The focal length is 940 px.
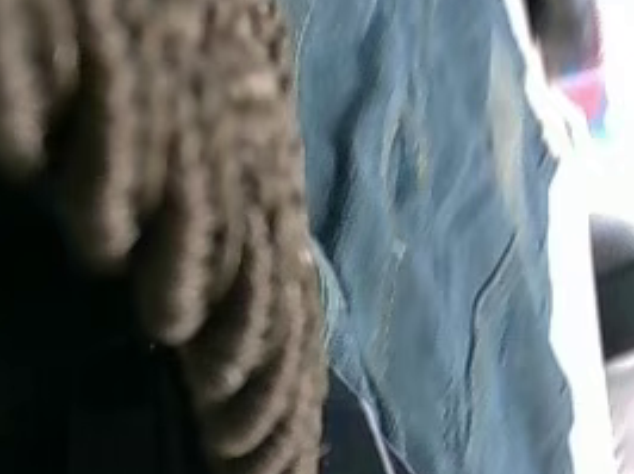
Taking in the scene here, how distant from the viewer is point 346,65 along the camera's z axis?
7.49 inches

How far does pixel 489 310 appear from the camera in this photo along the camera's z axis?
11.46 inches

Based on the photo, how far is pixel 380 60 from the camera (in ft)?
0.673

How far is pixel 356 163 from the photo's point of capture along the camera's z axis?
186 millimetres
